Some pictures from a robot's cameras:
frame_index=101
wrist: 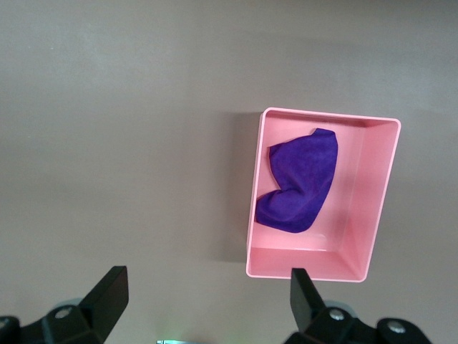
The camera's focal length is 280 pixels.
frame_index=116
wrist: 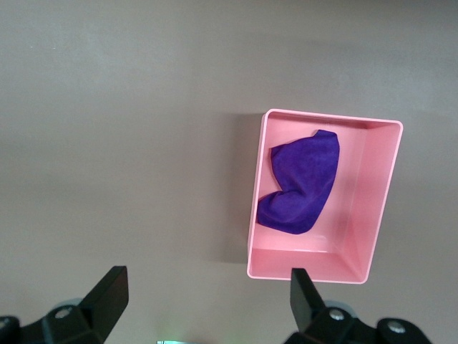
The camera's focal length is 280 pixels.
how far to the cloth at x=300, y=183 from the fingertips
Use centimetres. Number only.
41.1
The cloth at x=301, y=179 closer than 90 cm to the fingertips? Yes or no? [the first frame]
Yes.
